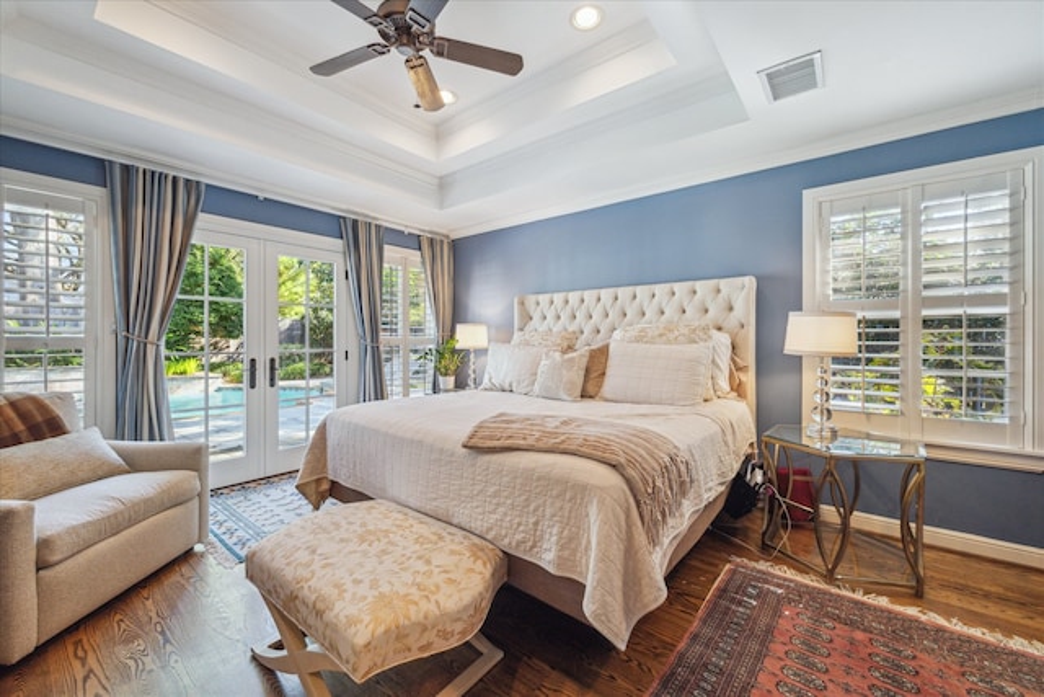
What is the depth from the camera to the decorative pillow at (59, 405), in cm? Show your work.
Edge pixels: (46, 391), (79, 430)
Actual size across the line of sight ≈ 28.3 cm
Size in the image = √((79 − 46)² + (430 − 391)²) = 51 px
Focal length ≈ 430 px
Distance = focal length × actual size ÷ size in the image = 430 × 28.3 ÷ 51 = 238.6 cm
